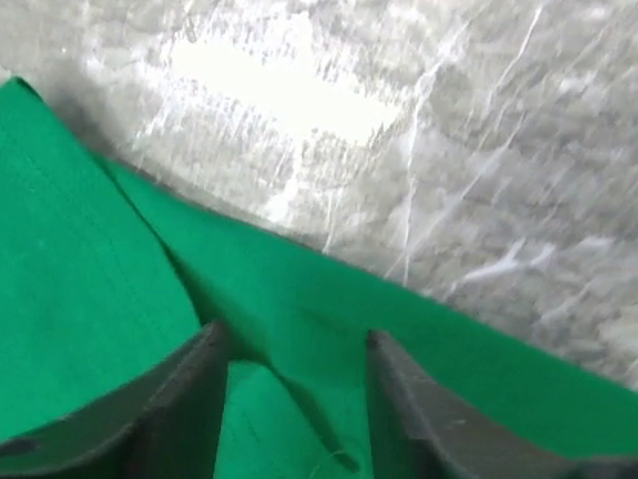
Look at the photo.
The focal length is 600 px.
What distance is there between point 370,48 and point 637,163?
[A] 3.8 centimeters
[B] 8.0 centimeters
[B] 8.0 centimeters
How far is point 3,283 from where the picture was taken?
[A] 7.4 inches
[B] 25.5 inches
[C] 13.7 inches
[A] 7.4 inches
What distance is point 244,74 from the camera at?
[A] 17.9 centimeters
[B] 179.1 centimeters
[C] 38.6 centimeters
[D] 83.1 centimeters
[A] 17.9 centimeters
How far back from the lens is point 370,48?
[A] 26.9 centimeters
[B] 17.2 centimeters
[B] 17.2 centimeters
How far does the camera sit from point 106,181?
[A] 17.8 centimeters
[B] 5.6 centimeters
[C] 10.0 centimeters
[A] 17.8 centimeters
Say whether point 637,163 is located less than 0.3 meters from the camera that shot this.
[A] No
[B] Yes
[B] Yes
